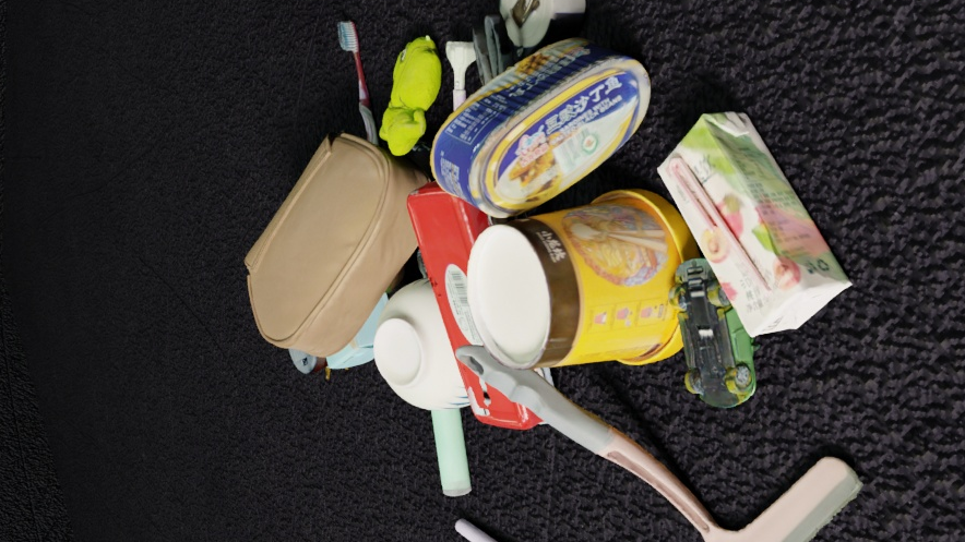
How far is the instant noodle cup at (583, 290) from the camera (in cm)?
65.1
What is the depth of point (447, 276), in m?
0.74
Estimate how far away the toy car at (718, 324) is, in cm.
60.5
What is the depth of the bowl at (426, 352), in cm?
84.6
